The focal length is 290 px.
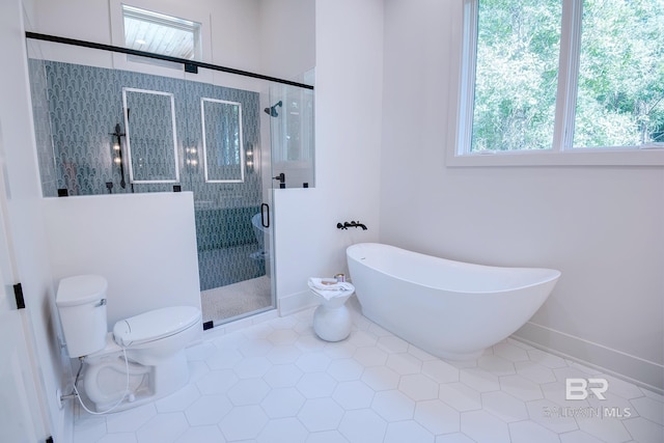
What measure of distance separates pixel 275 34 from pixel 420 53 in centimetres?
164

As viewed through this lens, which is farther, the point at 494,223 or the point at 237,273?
the point at 237,273

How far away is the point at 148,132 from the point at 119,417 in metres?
1.88

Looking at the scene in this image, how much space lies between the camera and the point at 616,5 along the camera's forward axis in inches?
73.6

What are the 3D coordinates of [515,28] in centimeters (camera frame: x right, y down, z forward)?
(144, -152, 232)

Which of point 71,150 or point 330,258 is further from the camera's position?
point 330,258

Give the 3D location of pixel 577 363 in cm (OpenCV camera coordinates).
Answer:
(172, 99, 206)

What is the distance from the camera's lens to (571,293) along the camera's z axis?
208 centimetres

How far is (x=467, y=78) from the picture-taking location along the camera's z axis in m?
2.57

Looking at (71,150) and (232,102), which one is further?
(232,102)

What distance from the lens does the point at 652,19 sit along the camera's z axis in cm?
177

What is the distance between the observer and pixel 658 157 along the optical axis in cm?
167

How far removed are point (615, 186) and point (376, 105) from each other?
2.17 m

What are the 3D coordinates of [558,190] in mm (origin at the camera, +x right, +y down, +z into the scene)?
(1588, -218, 2062)

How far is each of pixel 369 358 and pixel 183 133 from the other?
225 centimetres

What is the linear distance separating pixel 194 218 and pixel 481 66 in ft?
8.87

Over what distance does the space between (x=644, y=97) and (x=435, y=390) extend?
2.23 meters

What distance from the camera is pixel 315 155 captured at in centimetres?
286

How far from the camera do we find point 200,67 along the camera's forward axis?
2.29m

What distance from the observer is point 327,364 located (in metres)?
2.07

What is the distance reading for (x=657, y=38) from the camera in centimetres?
176
